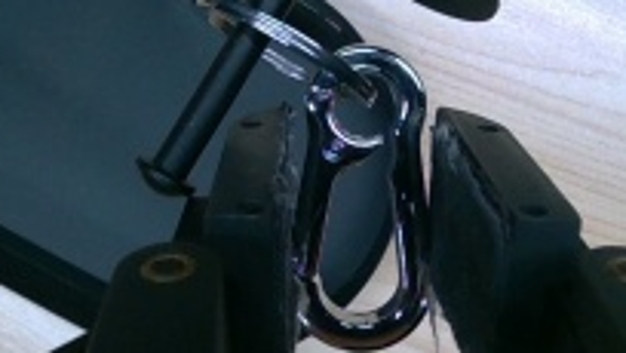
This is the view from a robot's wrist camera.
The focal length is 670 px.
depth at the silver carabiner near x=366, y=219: 27.8 centimeters
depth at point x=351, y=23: 27.6 centimeters
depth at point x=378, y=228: 27.7 centimeters
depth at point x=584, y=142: 27.8 centimeters
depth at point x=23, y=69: 27.6 centimeters
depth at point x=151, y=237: 27.8 centimeters
